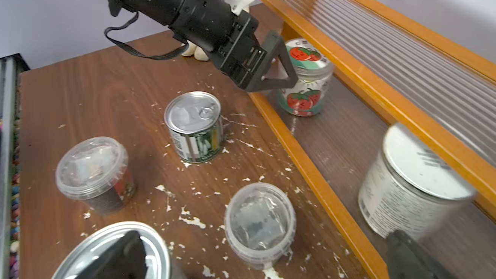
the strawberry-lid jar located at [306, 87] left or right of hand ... right
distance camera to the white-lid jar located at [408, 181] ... 21.9 centimeters
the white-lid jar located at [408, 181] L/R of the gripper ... right
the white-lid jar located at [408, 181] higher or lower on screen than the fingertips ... higher
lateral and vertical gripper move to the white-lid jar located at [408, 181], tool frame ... right: 12.4 centimeters, then down: 6.6 centimeters
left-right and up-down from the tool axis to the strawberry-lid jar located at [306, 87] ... right: 6.1 centimeters, then down: 5.8 centimeters
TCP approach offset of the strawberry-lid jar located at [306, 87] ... 27.9 centimeters
